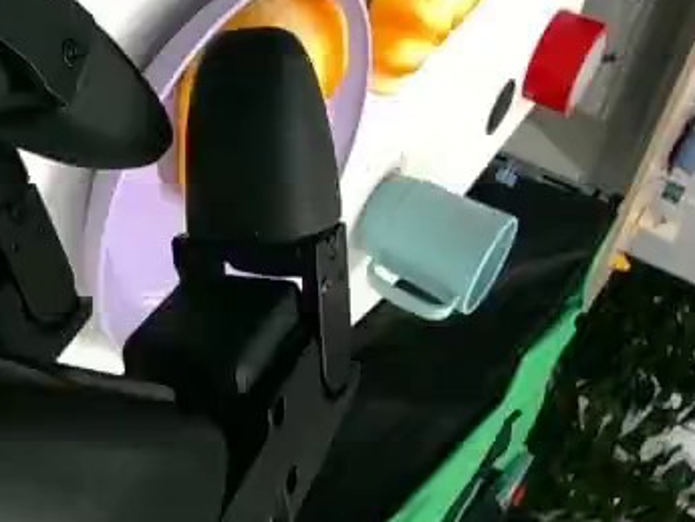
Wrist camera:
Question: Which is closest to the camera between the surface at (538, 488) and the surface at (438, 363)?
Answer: the surface at (438, 363)

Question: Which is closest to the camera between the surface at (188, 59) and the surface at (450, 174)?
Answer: the surface at (188, 59)

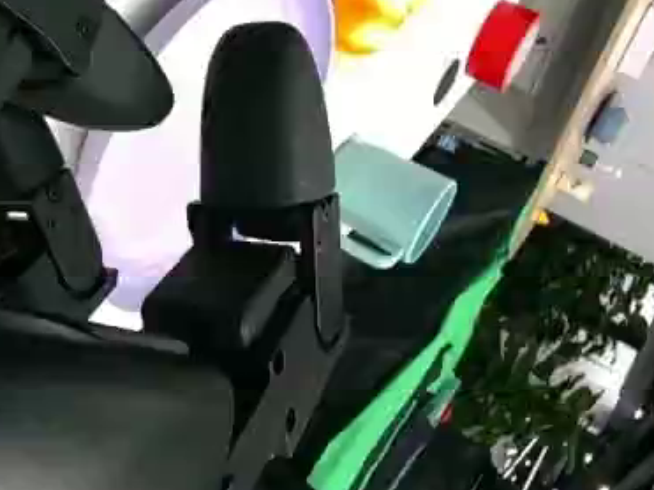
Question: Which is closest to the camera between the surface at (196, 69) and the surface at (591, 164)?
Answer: the surface at (196, 69)

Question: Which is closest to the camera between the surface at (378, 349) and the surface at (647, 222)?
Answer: the surface at (378, 349)

